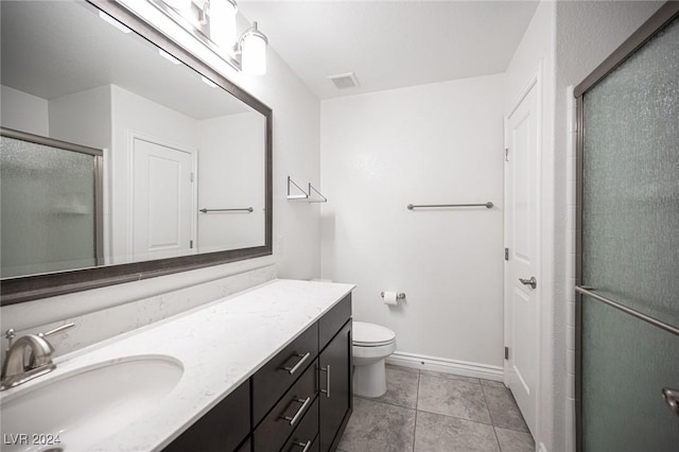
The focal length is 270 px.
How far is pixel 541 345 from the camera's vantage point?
4.40 ft

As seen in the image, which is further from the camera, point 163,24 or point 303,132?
point 303,132

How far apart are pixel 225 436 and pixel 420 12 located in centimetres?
198

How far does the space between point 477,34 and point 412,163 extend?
3.00 feet

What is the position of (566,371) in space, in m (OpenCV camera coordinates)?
(1.02, 0.66, 1.22)

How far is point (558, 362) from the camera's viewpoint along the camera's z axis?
123 centimetres

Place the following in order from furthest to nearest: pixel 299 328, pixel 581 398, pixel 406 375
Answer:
pixel 406 375 → pixel 581 398 → pixel 299 328

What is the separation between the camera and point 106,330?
837mm

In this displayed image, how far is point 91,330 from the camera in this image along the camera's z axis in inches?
31.5

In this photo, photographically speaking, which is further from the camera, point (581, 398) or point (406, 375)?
point (406, 375)

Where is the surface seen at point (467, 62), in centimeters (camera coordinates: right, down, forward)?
(90, -115, 189)

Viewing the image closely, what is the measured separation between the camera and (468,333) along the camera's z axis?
6.94 feet

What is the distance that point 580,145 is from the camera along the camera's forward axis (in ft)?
3.82

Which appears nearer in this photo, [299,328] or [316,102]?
[299,328]

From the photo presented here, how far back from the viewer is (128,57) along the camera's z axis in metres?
0.96

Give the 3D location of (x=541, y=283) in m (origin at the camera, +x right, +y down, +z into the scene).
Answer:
(1.01, 0.29, 1.35)

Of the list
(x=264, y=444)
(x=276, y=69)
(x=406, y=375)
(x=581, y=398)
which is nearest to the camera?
(x=264, y=444)

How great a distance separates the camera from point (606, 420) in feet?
3.33

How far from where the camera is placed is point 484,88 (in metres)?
2.06

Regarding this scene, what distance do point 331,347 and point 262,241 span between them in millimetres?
747

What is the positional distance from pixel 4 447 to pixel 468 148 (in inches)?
98.5

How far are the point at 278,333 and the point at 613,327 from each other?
3.98ft

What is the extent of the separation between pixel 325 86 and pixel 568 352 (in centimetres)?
233
